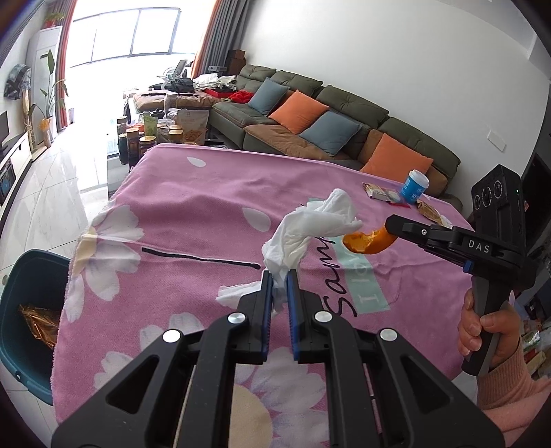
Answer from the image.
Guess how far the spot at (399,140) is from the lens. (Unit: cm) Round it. 127 cm or so.
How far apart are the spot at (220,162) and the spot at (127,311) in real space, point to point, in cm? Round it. They're about 27 cm apart.
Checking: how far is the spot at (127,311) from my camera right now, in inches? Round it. Roughly 5 in.
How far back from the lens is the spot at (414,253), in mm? I'd say 298 mm.
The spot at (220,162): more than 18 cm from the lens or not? yes
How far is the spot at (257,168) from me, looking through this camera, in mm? Looks like 342 mm.
